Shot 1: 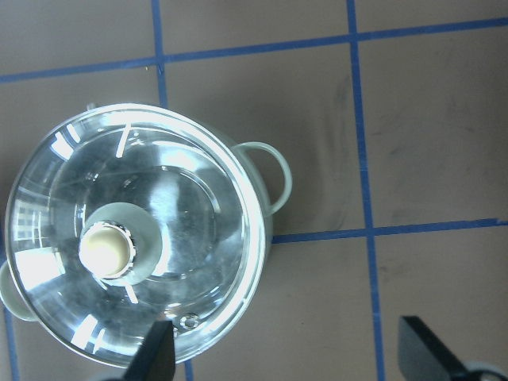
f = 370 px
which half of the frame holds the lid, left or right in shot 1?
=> left
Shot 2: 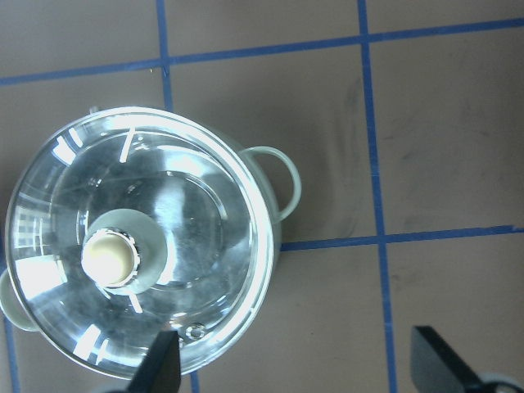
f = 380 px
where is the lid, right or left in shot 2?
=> left
